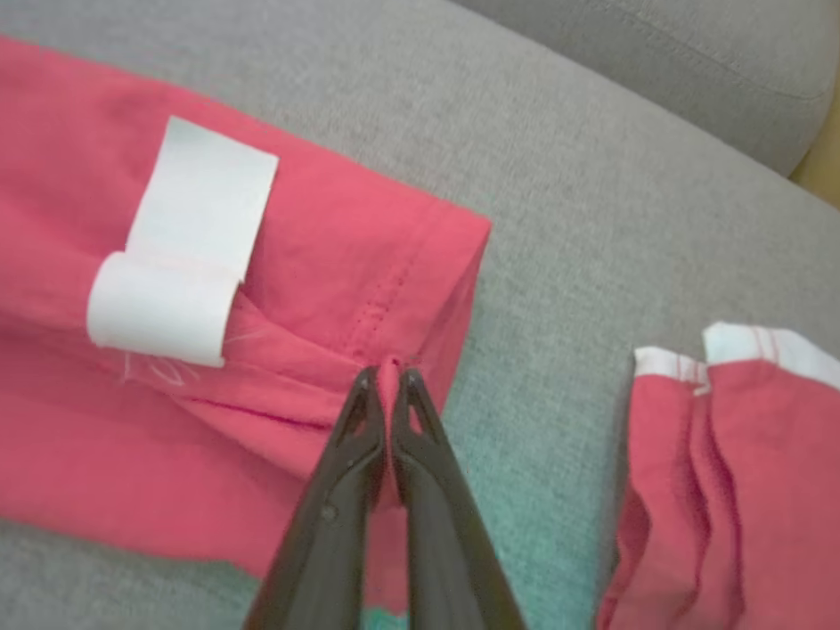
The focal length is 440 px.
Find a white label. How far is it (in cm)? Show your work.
Position in the image: (185, 248)
Edges: (130, 229), (248, 261)
Apparent size = sqrt((248 - 130)^2 + (261 - 229)^2) = 122 px
Actual size ≈ 2.7 cm
Depth = focal length * actual size / apparent size = 440 * 2.7 / 122 = 9.7 cm
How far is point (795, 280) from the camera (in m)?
0.18
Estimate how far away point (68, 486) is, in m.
0.10
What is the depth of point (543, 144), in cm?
17.2
